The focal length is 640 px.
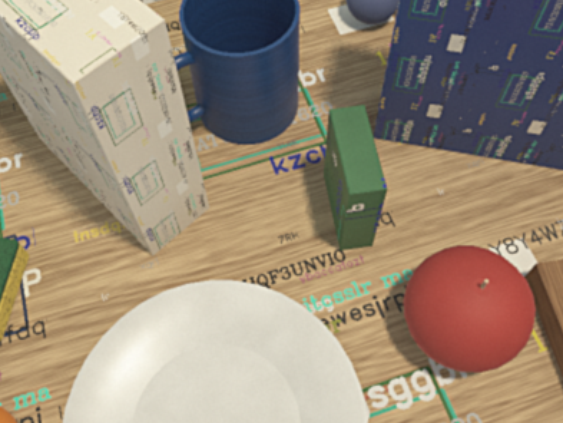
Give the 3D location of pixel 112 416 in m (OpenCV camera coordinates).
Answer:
(-0.114, 0.137, 0.432)

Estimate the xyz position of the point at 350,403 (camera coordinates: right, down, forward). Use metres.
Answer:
(0.045, 0.126, 0.428)

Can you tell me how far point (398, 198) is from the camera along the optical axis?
51.6cm

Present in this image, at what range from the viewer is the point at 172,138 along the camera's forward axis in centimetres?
40.6

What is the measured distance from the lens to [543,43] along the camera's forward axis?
1.344 feet

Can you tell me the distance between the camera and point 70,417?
1.392 feet

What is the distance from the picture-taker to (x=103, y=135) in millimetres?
352

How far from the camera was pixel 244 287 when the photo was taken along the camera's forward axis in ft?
1.523

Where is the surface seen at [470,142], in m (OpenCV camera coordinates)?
(0.153, -0.056, 0.518)

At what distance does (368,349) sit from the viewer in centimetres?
46.0

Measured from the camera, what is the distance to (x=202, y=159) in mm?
535

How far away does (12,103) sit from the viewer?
1.856ft
